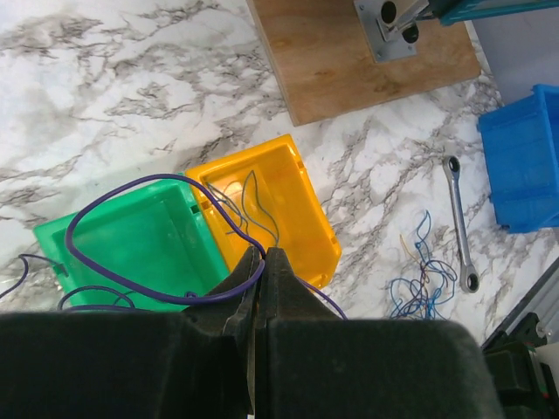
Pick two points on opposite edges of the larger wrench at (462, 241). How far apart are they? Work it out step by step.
Real size ≈ 23.3 cm
Opposite edges: (448, 156), (471, 293)
Size in pixels = √((471 - 448)² + (293 - 156)²) = 139 px
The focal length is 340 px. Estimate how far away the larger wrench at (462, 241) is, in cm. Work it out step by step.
Distance from the camera = focal length · real size / size in pixels = 340 · 23.3 / 139 = 57.0 cm
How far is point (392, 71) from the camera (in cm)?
53.4
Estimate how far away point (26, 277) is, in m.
0.305
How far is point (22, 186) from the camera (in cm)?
31.2
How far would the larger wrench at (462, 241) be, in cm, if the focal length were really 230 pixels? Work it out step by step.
Distance from the camera = focal length · real size / size in pixels = 230 · 23.3 / 139 = 38.6 cm
